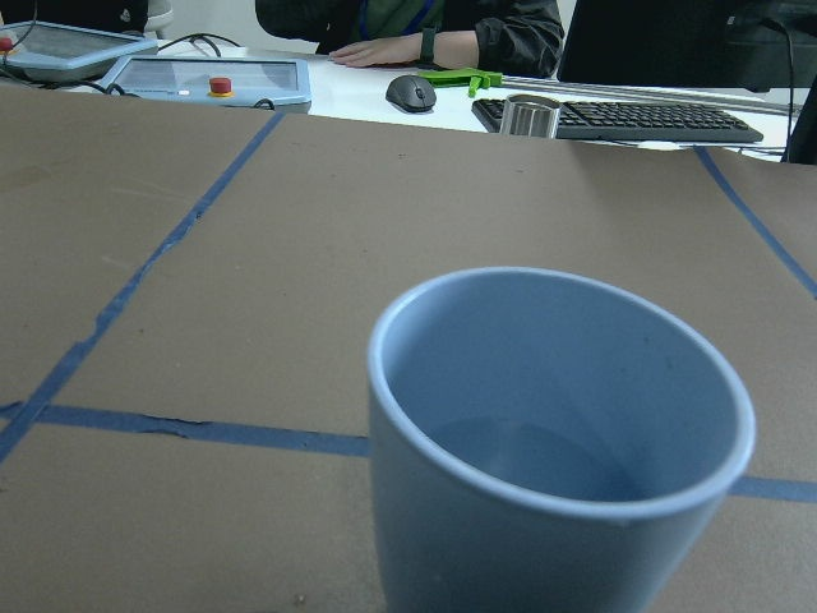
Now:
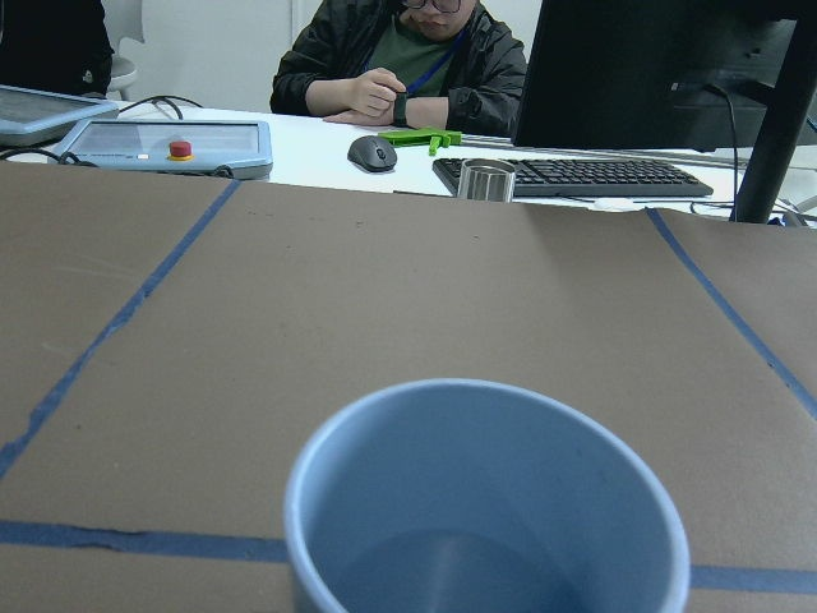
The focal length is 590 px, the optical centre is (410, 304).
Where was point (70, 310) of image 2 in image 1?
[127, 228]
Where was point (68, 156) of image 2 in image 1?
[114, 88]
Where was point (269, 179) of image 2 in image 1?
[310, 113]
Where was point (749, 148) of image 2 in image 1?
[806, 89]
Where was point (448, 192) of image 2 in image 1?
[489, 132]
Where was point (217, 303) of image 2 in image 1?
[266, 225]
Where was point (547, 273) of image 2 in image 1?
[590, 207]
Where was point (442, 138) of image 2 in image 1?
[482, 79]
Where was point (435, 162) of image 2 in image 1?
[475, 103]
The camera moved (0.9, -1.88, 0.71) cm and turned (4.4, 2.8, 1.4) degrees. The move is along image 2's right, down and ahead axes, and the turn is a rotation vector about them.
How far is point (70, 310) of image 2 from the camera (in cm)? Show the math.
Match in image 1: (127, 228)
Lens distortion: small
Without the rotation = (127, 228) rotated by (-4.4, -2.8, -1.4) degrees = (91, 280)
Disparity in y = 280 - 310 = -30 px
Pixels from centre = 280 - 304 = -24 px
Depth = (focal length * move down - pixels from centre * move ahead) / disparity = (590 * (-1.88) - (-24) * 0.71) / (-30) = (-1109.2 - (-17.04)) / (-30) = -1092.16 / (-30) = 36.4 cm
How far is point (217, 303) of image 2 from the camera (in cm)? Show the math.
Match in image 1: (266, 225)
Lens distortion: small
Without the rotation = (266, 225) rotated by (-4.4, -2.8, -1.4) degrees = (235, 274)
Disparity in y = 274 - 303 = -29 px
Pixels from centre = 274 - 304 = -30 px
Depth = (focal length * move down - pixels from centre * move ahead) / disparity = (590 * (-1.88) - (-30) * 0.71) / (-29) = (-1109.2 - (-21.3)) / (-29) = -1087.9 / (-29) = 37.5 cm
